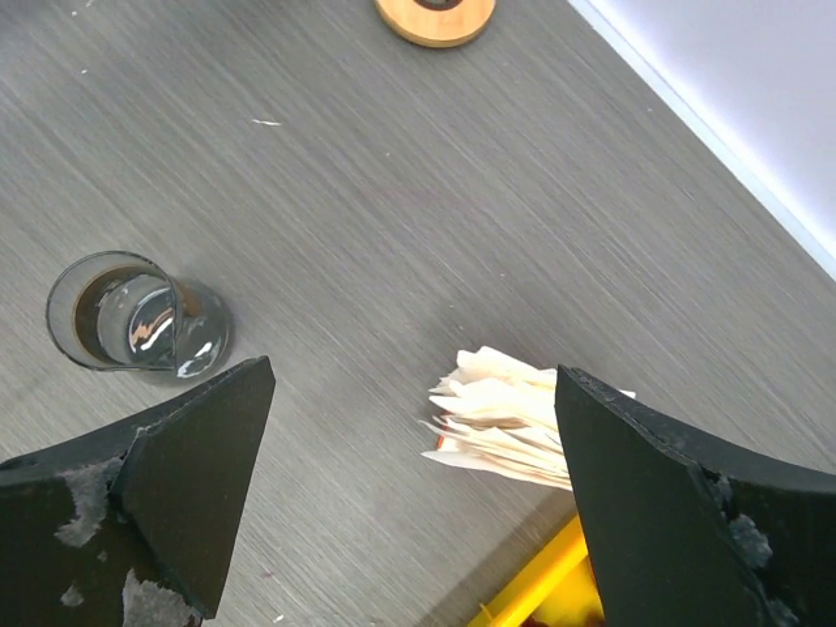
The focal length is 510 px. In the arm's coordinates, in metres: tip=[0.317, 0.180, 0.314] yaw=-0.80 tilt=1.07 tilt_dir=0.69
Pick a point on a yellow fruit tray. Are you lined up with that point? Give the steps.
Yellow fruit tray: at (536, 591)
Going straight down, the gripper lands at: (361, 397)
Error right in the picture ≈ 0.131 m
Error up in the picture ≈ -0.142 m
Picture right, in the arm's axes = (cos(yaw), sin(yaw)) = (cos(-0.80), sin(-0.80)) = (0.697, -0.717)
Picture up, in the arm's axes = (-sin(yaw), cos(yaw)) = (0.717, 0.697)
Move = error right · picture right + error up · picture up = 0.131 · (0.697, -0.717) + (-0.142) · (0.717, 0.697) = (-0.011, -0.193) m
Target = tip + move = (0.317, 0.180) + (-0.011, -0.193) = (0.306, -0.013) m
Distance to move = √((-0.011)² + (-0.193)²) = 0.193 m
Lined up (within 0.02 m)? 0.193 ≥ 0.02, so no
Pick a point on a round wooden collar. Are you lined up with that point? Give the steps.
Round wooden collar: at (427, 22)
Going straight down, the gripper lands at: (361, 397)
Error right in the picture ≈ 0.049 m
Error up in the picture ≈ 0.344 m
Picture right, in the arm's axes = (cos(yaw), sin(yaw)) = (cos(-0.80), sin(-0.80)) = (0.697, -0.717)
Picture up, in the arm's axes = (-sin(yaw), cos(yaw)) = (0.717, 0.697)
Move = error right · picture right + error up · picture up = 0.049 · (0.697, -0.717) + 0.344 · (0.717, 0.697) = (0.281, 0.205) m
Target = tip + move = (0.317, 0.180) + (0.281, 0.205) = (0.598, 0.385) m
Distance to move = √(0.281² + 0.205²) = 0.348 m
Lined up (within 0.02 m)? 0.348 ≥ 0.02, so no
